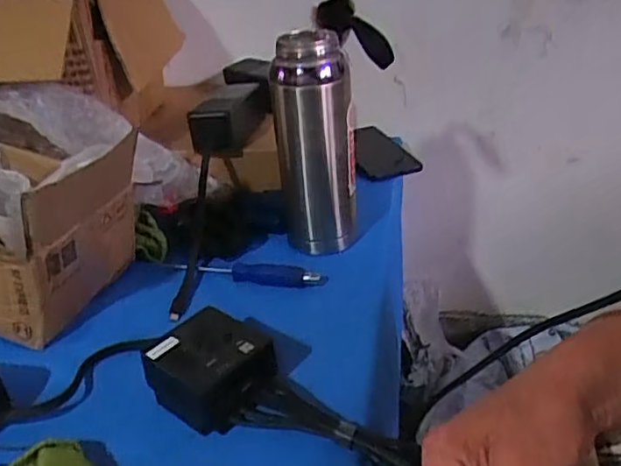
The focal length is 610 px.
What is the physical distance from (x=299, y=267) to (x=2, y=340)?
0.285 m

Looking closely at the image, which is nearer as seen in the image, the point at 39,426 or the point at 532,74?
the point at 39,426

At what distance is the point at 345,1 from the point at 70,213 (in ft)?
1.808

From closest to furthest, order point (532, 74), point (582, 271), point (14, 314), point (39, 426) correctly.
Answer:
point (39, 426)
point (14, 314)
point (532, 74)
point (582, 271)

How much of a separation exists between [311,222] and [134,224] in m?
0.193

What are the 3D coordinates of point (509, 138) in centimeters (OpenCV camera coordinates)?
(28.9, -13.7, 88.0)

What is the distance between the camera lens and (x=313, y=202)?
628 millimetres

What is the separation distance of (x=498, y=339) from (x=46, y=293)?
0.771 metres

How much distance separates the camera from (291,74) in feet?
1.865

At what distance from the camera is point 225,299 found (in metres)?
0.614

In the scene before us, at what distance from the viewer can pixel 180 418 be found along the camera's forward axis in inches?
18.03

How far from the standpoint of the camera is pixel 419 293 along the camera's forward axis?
95.7 cm

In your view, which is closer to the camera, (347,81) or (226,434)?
(226,434)

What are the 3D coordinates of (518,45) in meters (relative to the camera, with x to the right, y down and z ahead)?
(0.289, -0.262, 0.844)

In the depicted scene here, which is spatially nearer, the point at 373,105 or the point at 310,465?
the point at 310,465

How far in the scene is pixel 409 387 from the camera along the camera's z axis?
38.33 inches

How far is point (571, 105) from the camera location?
864 mm

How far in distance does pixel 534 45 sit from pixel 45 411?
75.0 cm

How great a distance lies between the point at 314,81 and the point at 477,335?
25.37 inches

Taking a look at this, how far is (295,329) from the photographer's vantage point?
685 millimetres

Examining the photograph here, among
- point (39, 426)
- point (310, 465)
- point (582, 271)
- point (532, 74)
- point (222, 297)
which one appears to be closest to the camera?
point (310, 465)

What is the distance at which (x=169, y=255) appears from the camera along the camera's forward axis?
659 mm

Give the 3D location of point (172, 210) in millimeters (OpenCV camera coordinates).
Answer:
(-159, -26, 695)
